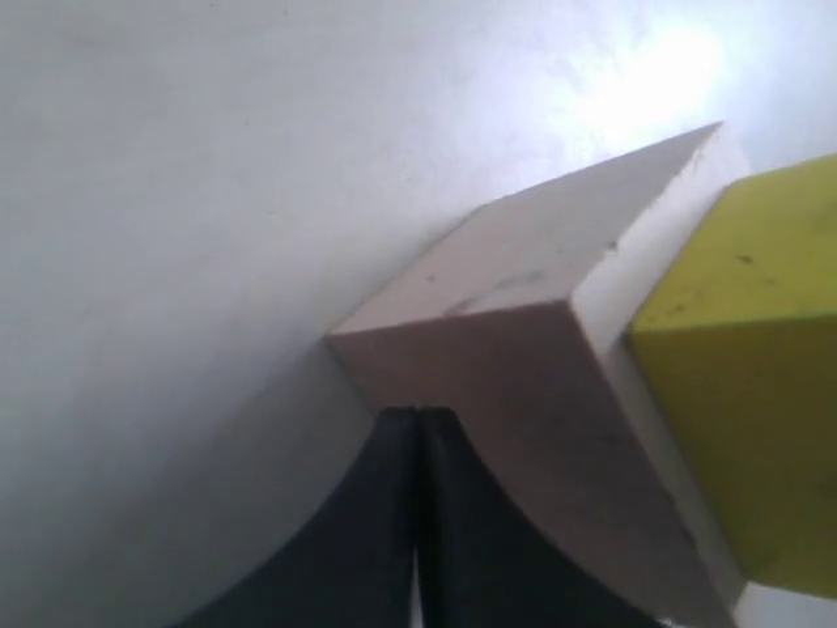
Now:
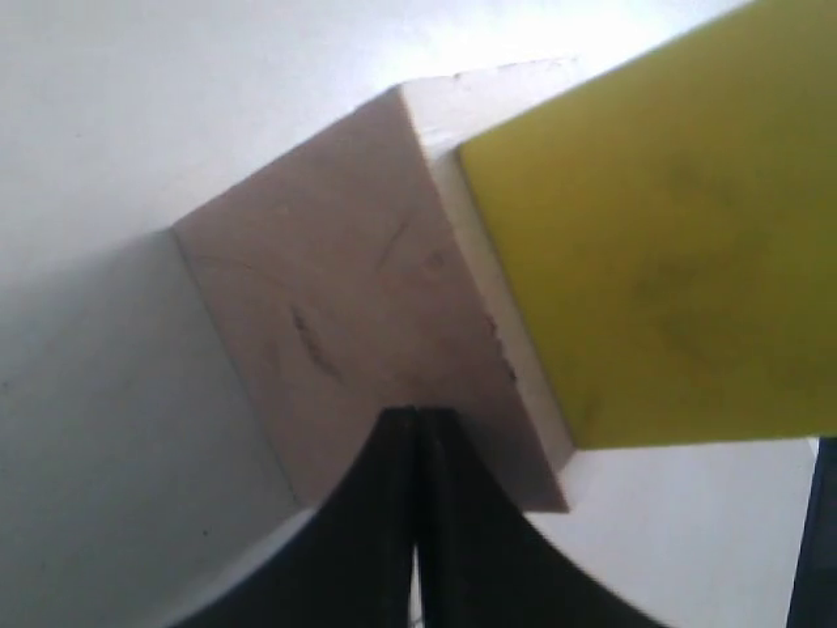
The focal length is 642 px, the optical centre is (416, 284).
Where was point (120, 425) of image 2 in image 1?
[301, 475]
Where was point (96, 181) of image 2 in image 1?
[281, 256]
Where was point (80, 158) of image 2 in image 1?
[269, 237]
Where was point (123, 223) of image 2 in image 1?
[302, 292]
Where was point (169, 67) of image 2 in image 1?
[339, 139]
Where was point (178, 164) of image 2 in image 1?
[346, 231]
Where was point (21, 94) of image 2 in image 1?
[223, 184]
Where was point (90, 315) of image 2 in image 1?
[278, 379]
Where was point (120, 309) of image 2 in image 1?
[301, 371]
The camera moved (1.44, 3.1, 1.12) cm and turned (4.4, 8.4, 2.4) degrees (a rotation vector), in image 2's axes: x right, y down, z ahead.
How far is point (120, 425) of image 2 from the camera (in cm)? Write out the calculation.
Same point in image 1: (301, 475)
Lens distortion: small
Without the rotation = (301, 475) rotated by (-4.4, -8.4, -2.4) degrees = (206, 546)
Shift in y = 546 - 425 = 121 px
Pixels from centre = 546 - 284 = 262 px
Depth = (focal length · move down - pixels from centre · move ahead) / shift = (642 · 3.1 - 262 · 1.12) / 121 = (1990.2 - 293.44) / 121 = 1696.76 / 121 = 14.0 cm
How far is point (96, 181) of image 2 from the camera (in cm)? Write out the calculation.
Same point in image 1: (281, 256)
Lens distortion: small
Without the rotation = (281, 256) rotated by (-4.4, -8.4, -2.4) degrees = (179, 313)
Shift in y = 313 - 181 = 132 px
Pixels from centre = 313 - 284 = 29 px
Depth = (focal length · move down - pixels from centre · move ahead) / shift = (642 · 3.1 - 29 · 1.12) / 132 = (1990.2 - 32.48) / 132 = 1957.72 / 132 = 14.8 cm
